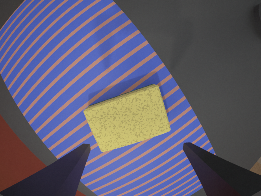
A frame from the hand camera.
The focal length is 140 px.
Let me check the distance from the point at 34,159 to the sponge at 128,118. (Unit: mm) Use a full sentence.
The Euclidean distance from the point at 34,159 to the sponge at 128,118 measures 585 mm.

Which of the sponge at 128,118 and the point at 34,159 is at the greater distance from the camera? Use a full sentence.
Between the sponge at 128,118 and the point at 34,159, the one lying at greater depth is the point at 34,159.

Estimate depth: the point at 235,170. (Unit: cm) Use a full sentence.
The z-distance from the camera to the point at 235,170 is 6.0 cm.

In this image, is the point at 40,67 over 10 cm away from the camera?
yes

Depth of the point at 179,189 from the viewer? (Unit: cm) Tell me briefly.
The point at 179,189 is at a depth of 24.2 cm.

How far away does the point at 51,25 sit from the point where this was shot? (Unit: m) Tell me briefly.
The point at 51,25 sits 0.179 m from the camera.

